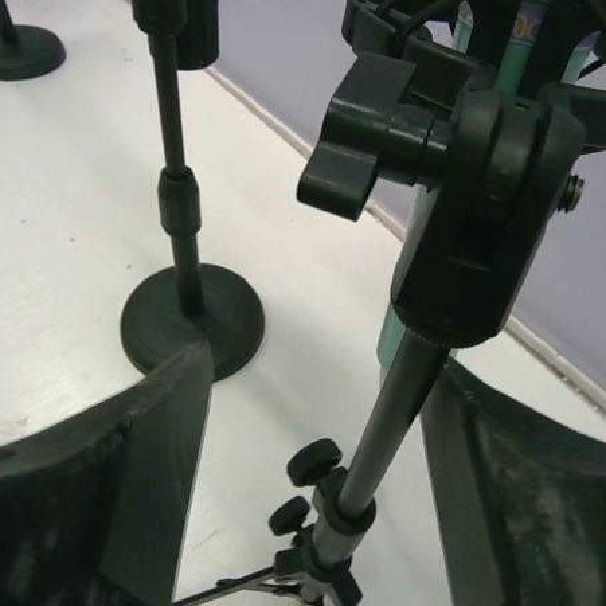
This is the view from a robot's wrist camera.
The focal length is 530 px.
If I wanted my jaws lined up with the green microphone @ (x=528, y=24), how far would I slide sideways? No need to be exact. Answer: For the green microphone @ (x=528, y=24): 5 centimetres to the right.
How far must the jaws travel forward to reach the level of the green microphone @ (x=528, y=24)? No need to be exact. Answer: 4 centimetres forward.
